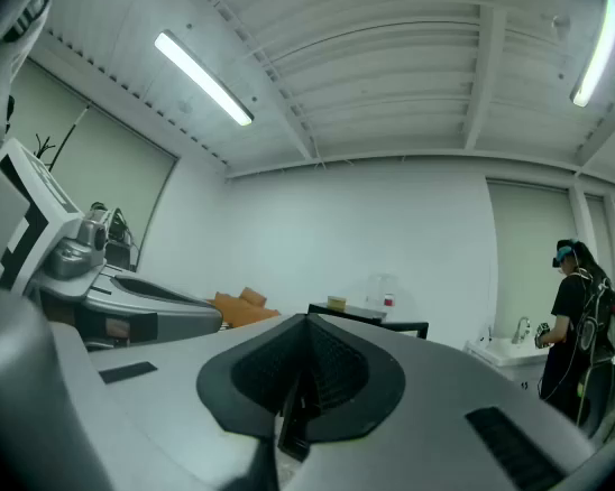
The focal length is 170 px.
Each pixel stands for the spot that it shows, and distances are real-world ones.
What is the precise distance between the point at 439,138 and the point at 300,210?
1899mm

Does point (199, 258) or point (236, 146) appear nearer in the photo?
point (236, 146)

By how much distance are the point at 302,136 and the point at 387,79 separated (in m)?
1.101

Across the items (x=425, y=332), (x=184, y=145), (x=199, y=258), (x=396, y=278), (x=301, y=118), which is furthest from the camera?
(x=199, y=258)

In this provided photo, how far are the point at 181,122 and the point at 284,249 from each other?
248.9cm

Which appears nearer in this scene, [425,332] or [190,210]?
[425,332]

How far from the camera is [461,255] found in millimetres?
1253

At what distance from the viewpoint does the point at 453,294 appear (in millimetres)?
1221

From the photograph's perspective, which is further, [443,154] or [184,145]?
[184,145]

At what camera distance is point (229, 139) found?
6.980ft

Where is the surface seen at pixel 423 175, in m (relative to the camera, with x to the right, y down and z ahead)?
(1.304, -0.765, 1.557)

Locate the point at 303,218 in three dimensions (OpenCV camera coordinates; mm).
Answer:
(-50, -343, 2089)

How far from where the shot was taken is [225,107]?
1200 millimetres

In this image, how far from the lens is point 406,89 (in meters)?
1.006

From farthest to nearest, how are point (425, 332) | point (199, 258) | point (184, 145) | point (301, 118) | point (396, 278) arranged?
point (199, 258) → point (184, 145) → point (301, 118) → point (396, 278) → point (425, 332)

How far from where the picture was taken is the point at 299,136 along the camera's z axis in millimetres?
1702

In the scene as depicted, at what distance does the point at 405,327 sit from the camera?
717 millimetres

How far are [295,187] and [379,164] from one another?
45.70 inches

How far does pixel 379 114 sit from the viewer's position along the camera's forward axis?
4.467 feet

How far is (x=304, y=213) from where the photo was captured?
209.6 cm

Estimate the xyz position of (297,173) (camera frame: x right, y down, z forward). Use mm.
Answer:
(-145, -1052, 2317)

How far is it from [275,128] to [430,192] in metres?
1.989

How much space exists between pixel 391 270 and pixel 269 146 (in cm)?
224.4
